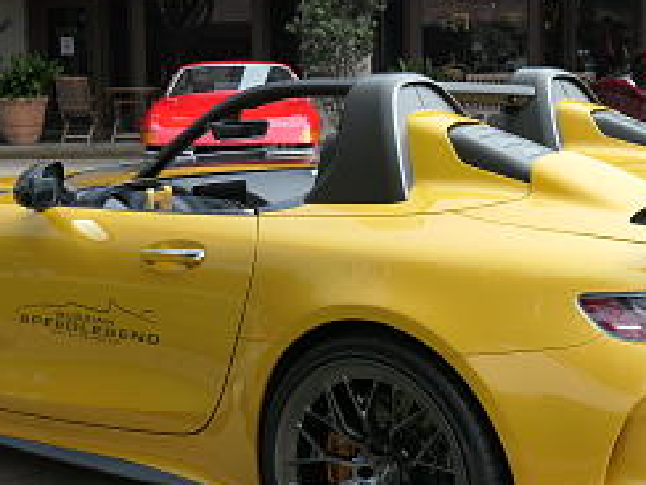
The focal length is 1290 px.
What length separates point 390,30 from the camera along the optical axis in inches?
922

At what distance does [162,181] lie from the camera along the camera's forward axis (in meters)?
4.97

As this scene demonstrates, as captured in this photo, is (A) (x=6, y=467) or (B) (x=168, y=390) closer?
(B) (x=168, y=390)

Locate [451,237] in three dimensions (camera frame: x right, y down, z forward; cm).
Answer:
(32, -1, 324)

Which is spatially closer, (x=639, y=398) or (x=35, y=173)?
(x=639, y=398)

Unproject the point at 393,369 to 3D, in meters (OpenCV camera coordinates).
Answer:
(0.17, 0.31, 3.20)

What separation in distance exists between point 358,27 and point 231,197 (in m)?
14.3

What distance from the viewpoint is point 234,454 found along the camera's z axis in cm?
360

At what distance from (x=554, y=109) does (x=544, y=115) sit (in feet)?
0.23

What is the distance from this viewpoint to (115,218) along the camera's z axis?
3.96 m

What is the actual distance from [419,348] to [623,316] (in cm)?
52

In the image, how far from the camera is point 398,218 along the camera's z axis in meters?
3.40

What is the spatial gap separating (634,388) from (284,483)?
40.9 inches

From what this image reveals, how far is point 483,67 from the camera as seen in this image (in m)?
23.4

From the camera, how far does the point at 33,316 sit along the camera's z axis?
160 inches

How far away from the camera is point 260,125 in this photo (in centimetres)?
516

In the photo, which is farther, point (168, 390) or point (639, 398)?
point (168, 390)

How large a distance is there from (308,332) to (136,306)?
2.10ft

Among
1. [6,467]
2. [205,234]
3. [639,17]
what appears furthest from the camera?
[639,17]

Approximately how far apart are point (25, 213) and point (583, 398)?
6.80 ft

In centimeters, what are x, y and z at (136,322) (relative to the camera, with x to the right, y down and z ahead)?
(-54, 23, 377)

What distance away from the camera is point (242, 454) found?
3586mm

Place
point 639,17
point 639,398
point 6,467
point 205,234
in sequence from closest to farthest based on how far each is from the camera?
point 639,398 < point 205,234 < point 6,467 < point 639,17
